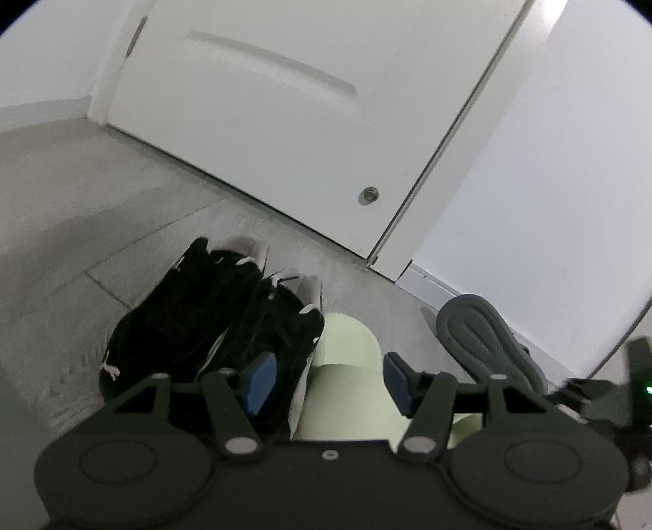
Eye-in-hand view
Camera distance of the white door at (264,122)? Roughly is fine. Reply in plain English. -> The white door at (264,122) sits 51 cm from the camera.
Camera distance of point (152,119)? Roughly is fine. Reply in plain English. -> Point (152,119) sits 54 cm from the camera.
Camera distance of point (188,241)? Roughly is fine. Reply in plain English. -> Point (188,241) sits 40 cm from the camera.
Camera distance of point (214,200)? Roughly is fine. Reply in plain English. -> Point (214,200) sits 52 cm from the camera.
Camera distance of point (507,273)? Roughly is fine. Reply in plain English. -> Point (507,273) sits 57 cm from the camera.
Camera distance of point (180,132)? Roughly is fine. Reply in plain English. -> Point (180,132) sits 55 cm from the camera.
